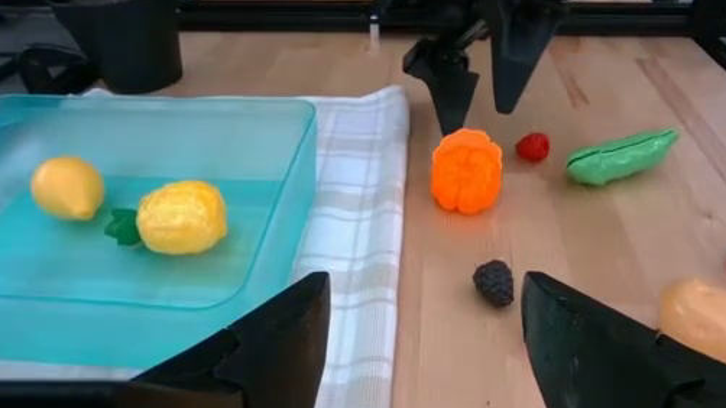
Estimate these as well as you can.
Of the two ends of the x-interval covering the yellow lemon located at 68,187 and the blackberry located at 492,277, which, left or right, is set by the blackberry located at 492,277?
right
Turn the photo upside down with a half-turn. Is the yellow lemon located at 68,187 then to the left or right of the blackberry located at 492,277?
right
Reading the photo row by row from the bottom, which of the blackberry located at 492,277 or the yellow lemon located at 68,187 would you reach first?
the blackberry
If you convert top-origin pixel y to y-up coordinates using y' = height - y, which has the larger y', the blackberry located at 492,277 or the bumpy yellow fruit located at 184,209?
the bumpy yellow fruit
